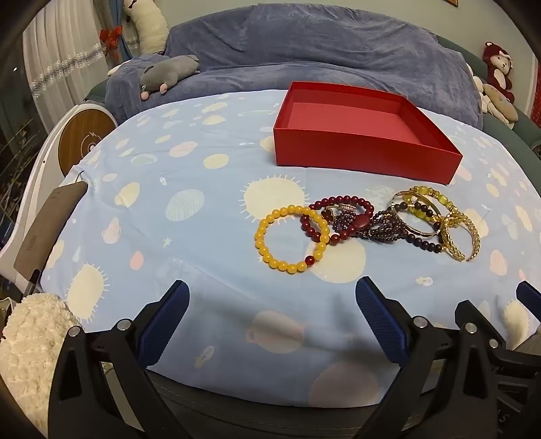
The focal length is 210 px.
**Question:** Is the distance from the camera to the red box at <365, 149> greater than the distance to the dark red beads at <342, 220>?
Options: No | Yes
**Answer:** Yes

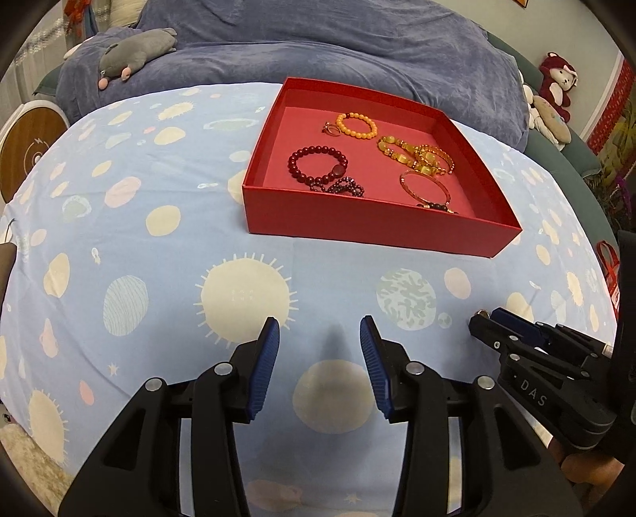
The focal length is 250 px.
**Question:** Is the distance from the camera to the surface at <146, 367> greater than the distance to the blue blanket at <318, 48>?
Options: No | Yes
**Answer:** No

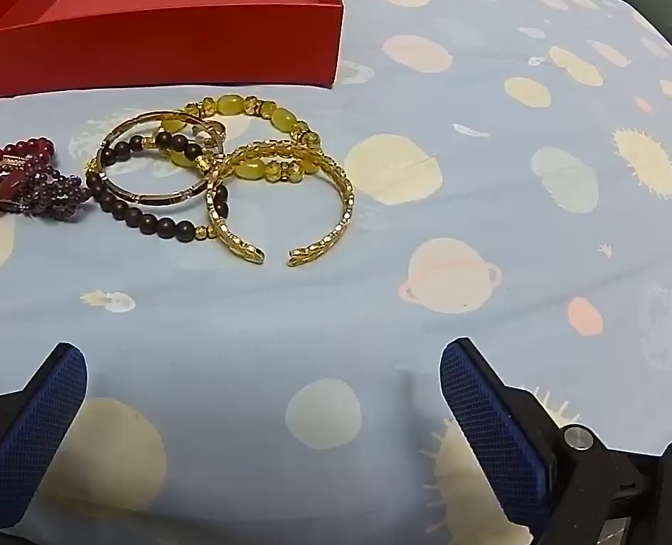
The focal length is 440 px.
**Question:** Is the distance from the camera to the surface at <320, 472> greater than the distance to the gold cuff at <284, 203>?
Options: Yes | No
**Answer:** No

